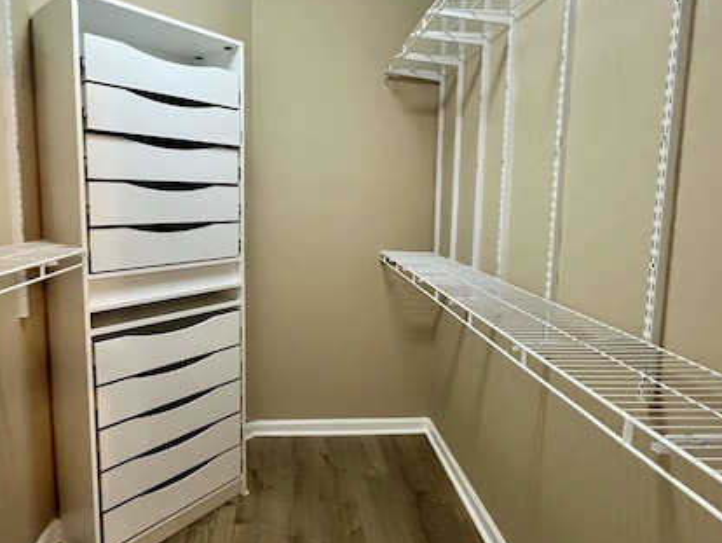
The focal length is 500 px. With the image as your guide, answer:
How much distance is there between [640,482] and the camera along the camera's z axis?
1.12 meters

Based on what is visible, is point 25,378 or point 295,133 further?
point 295,133

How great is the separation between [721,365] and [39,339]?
1848mm

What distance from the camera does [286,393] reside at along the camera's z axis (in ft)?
8.65

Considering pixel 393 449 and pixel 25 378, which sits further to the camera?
pixel 393 449

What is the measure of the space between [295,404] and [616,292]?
1.85 meters

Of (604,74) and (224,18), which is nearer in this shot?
(604,74)

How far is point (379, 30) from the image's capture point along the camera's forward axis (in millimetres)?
2413

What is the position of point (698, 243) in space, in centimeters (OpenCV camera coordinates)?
(61, -5, 97)

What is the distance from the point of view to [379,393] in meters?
2.72

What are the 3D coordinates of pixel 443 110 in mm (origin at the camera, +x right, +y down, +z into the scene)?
(403, -803, 2480)

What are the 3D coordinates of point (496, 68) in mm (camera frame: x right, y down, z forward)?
(496, -757, 1864)

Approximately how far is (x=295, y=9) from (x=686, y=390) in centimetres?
221

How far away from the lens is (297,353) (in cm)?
261

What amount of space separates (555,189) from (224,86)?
1226mm

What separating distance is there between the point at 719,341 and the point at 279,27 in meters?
2.16

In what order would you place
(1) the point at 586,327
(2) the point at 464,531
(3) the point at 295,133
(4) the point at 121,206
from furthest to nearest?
(3) the point at 295,133 > (2) the point at 464,531 > (4) the point at 121,206 > (1) the point at 586,327

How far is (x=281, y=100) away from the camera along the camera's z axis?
2.38 meters

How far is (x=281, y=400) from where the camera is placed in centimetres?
264

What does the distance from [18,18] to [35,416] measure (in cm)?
130

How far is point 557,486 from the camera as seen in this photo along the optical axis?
4.82 feet

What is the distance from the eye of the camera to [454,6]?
78.9 inches

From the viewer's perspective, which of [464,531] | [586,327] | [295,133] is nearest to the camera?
[586,327]
